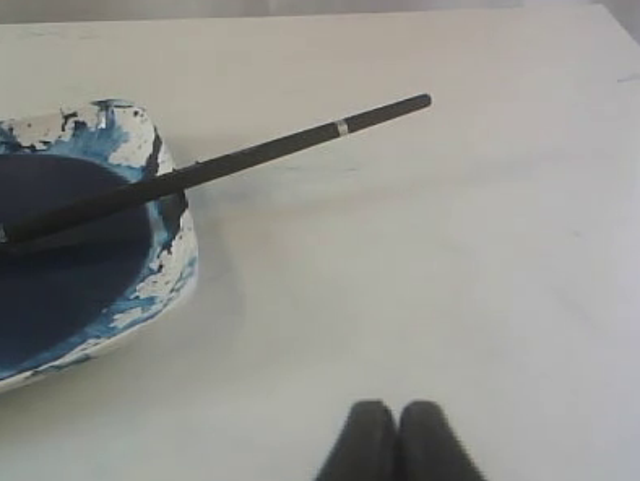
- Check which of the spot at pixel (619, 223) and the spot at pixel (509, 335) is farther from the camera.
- My answer is the spot at pixel (619, 223).
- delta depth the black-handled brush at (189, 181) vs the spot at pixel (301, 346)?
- Close to 0.067 m.
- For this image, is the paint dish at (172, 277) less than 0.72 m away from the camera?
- Yes.
